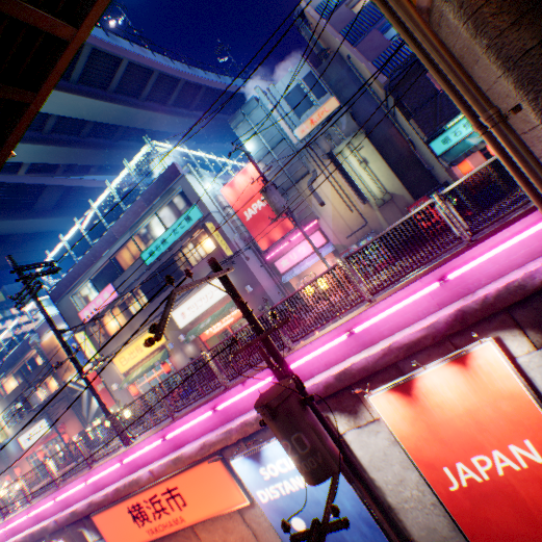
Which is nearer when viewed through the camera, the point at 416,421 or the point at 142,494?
the point at 416,421

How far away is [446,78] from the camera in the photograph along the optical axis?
501 cm

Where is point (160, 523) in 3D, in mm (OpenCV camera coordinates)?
(-3602, 8202, 10976)

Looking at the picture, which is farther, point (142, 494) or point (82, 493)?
point (82, 493)

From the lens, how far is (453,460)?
6868mm

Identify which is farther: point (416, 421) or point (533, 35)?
point (416, 421)

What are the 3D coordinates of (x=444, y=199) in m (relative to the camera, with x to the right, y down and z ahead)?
(3.80, -1.58, 7.34)

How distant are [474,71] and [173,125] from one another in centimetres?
3553

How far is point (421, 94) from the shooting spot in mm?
14826

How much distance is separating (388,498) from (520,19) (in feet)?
31.2

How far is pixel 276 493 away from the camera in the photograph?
8.52 metres

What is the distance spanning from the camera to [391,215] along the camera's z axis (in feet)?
61.8

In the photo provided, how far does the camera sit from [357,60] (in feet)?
54.8

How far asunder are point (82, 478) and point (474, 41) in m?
16.9

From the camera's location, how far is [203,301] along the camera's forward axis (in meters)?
22.1

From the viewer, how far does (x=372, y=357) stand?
7501 millimetres

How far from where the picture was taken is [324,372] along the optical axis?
831cm

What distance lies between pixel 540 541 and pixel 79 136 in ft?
123

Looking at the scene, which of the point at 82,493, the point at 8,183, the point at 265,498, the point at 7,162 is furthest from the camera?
the point at 8,183

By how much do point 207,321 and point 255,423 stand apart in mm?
13580

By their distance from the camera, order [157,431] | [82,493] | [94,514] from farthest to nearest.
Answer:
[82,493] → [94,514] → [157,431]

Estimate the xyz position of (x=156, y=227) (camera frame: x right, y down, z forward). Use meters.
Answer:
(-7.99, -3.06, 22.91)

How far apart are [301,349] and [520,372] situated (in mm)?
4568
